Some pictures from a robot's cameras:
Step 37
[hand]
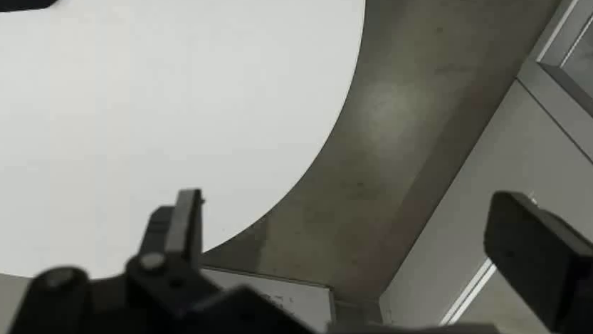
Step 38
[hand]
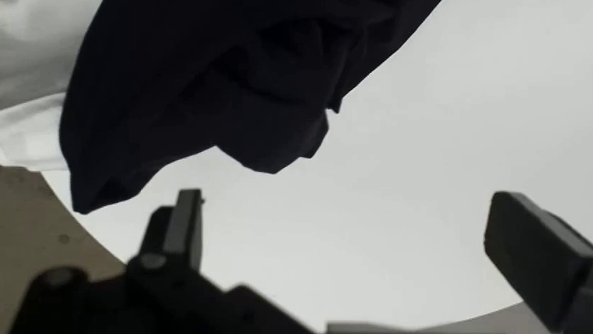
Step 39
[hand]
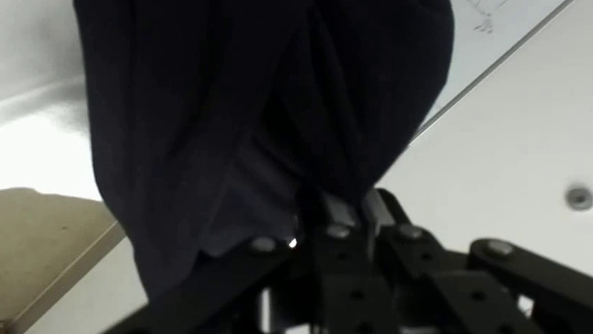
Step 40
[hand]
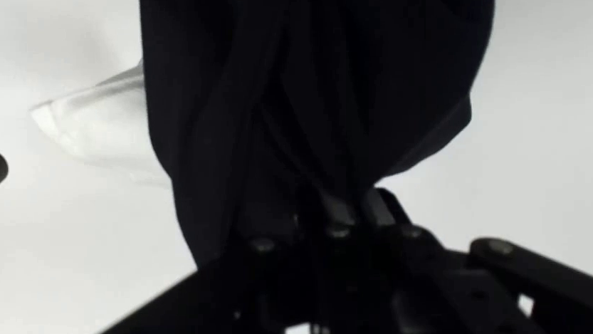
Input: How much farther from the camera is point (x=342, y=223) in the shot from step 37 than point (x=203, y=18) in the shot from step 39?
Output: 1640 mm.
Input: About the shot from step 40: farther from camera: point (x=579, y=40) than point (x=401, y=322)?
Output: Yes.
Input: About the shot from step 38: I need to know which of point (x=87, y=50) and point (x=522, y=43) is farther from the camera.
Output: Point (x=522, y=43).
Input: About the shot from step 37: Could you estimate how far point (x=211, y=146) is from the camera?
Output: 699 mm.
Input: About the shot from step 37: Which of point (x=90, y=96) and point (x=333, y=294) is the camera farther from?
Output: Point (x=333, y=294).
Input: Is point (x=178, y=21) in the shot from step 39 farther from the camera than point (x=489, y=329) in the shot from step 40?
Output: Yes.
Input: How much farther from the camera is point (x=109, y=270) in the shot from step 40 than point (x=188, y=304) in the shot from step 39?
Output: 436 mm.
